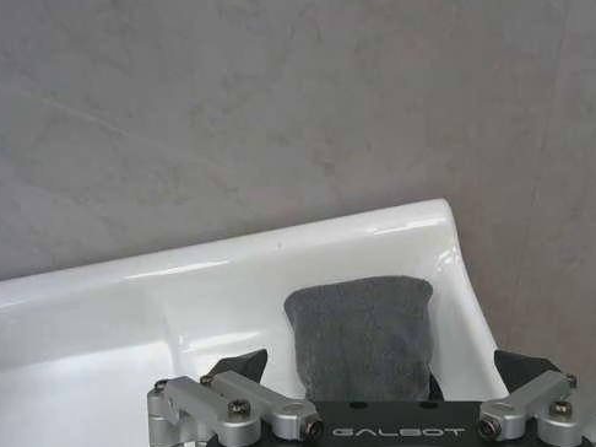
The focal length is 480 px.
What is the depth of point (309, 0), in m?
0.242
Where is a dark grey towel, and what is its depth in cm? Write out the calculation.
Position in the image: (359, 330)
Endpoints: (296, 338), (429, 338)
Size in pixels = 429 - 296 = 133 px
Physical size ≈ 8.4 cm
Distance from the camera = focal length * physical size / size in pixels = 480 * 8.4 / 133 = 30.3 cm
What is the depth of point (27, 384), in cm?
35.1
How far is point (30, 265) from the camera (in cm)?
32.5
